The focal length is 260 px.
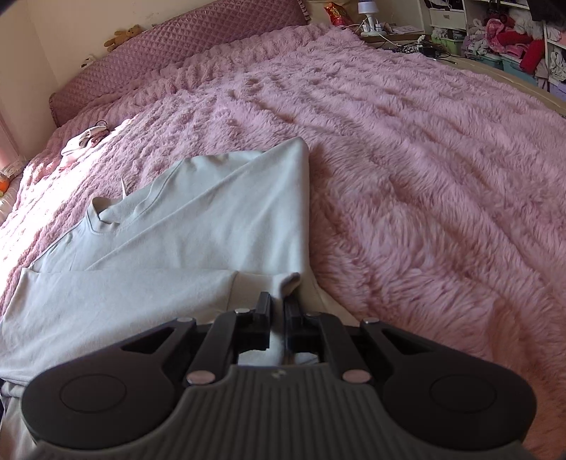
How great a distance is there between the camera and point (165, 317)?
0.15 meters

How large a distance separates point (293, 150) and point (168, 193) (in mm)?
149

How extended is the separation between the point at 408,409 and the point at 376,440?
0.035 feet

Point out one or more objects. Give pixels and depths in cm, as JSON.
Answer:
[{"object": "pink blanket", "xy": [424, 176], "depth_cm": 19.9}, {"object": "quilted mauve headboard", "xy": [176, 38], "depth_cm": 126.1}, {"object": "small white garment", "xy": [84, 140], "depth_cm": 93.9}, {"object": "cluttered nightstand", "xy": [385, 26], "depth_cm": 93.1}]

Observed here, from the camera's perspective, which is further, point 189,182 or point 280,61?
point 280,61

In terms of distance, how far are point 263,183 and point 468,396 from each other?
0.22 metres

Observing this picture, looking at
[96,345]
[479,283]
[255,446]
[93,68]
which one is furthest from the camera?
[93,68]

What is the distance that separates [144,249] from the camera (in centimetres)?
23.5

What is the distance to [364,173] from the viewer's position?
22.0 centimetres

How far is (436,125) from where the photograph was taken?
242 mm

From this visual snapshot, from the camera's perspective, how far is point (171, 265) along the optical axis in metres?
0.21

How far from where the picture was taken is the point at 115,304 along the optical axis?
0.554 feet

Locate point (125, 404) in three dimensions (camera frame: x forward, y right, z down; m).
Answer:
(0.043, -0.034, 0.037)

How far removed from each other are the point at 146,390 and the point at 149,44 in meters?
1.99

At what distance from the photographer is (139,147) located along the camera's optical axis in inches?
21.57

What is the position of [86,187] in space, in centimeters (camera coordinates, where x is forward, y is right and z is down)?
(49.8, -46.0, -12.2)

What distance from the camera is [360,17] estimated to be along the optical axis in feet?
4.00

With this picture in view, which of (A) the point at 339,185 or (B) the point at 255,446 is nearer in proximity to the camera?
(B) the point at 255,446
